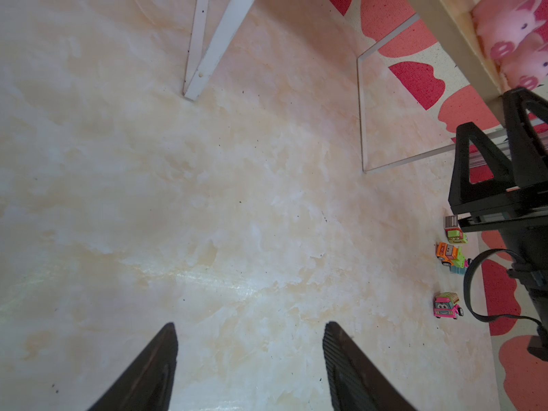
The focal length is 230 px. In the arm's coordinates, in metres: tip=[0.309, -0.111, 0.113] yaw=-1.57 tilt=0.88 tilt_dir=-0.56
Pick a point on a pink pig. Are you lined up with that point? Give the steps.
Pink pig: pixel (504, 19)
Where the gripper would land, going straight down: (177, 300)
Gap right in the picture ~ 0.162 m
Gap up in the picture ~ 0.177 m
Picture right, in the arm's axes = (cos(yaw), sin(yaw)) = (cos(-1.57), sin(-1.57)) = (0.001, -1.000)
Picture up, in the arm's axes = (-sin(yaw), cos(yaw)) = (1.000, 0.001)
Move = gap right * picture right + gap up * picture up = 0.162 * (0.001, -1.000) + 0.177 * (1.000, 0.001) = (0.177, -0.162) m
Target = tip + move = (0.309, -0.111) + (0.177, -0.162) = (0.486, -0.273) m
Length of the move = sqrt(0.177**2 + (-0.162)**2) = 0.240 m
Lined up (within 0.02 m)? 0.240 >= 0.02, so no
